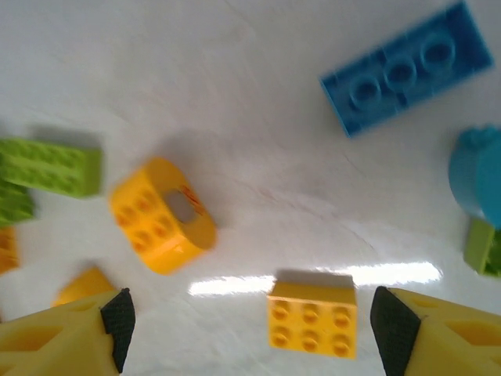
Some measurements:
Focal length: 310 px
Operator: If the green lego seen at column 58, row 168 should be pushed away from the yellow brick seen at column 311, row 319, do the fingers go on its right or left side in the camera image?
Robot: right
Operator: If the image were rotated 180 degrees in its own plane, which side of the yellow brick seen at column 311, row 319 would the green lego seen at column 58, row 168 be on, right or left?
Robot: right
